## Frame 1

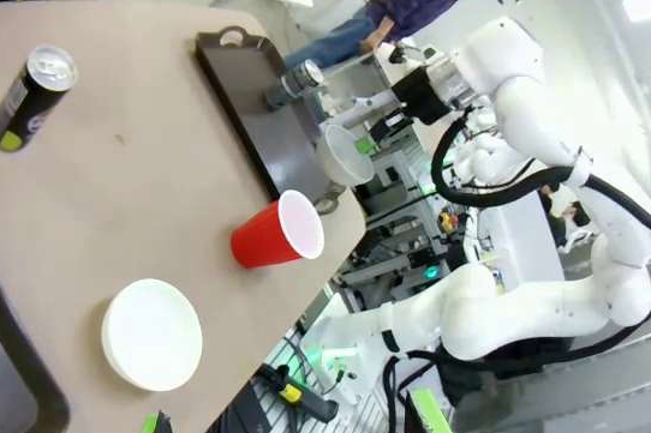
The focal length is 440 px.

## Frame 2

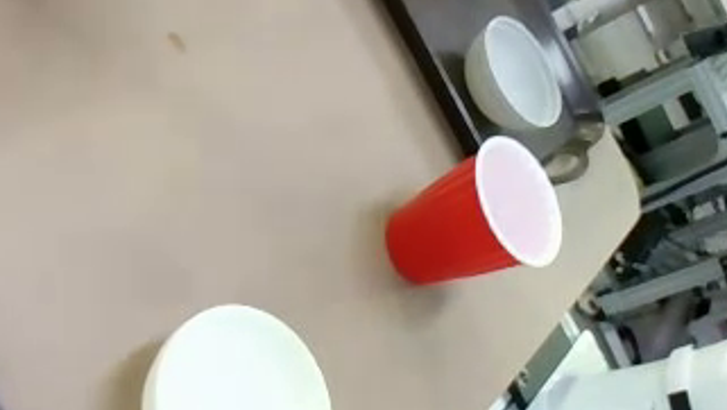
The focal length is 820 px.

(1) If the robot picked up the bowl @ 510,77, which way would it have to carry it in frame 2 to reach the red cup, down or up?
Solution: down
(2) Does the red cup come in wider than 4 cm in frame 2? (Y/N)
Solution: Y
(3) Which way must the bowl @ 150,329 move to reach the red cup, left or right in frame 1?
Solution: right
